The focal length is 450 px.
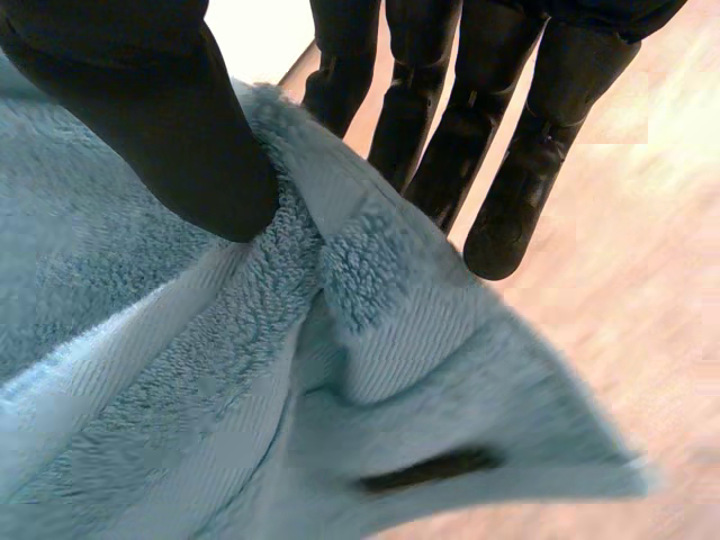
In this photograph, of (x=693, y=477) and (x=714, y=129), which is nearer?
(x=693, y=477)

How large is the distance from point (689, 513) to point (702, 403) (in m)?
0.110

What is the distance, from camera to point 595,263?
56.8 cm

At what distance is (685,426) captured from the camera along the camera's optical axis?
0.459 meters

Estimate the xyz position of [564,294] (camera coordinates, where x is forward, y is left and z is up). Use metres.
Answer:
(0.565, -0.266, -0.036)

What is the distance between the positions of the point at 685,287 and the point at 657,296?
32 millimetres

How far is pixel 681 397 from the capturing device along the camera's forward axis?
47.2 centimetres

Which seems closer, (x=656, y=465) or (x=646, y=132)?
(x=656, y=465)

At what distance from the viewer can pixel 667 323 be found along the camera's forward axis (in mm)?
508

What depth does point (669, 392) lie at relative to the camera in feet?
1.568

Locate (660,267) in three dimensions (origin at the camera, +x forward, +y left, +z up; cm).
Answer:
(53.8, -37.3, -0.1)

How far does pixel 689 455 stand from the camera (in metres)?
0.448

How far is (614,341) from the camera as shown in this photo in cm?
52.0

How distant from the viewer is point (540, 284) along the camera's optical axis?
58.2cm

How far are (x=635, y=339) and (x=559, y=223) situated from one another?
0.588 ft

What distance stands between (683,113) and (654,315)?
0.991 ft

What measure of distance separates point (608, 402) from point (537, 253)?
0.205 metres

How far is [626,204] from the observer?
0.587 metres

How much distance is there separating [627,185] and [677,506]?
388 mm

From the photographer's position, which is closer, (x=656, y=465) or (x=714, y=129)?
(x=656, y=465)

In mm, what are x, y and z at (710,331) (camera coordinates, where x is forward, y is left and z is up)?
(489, -395, -72)
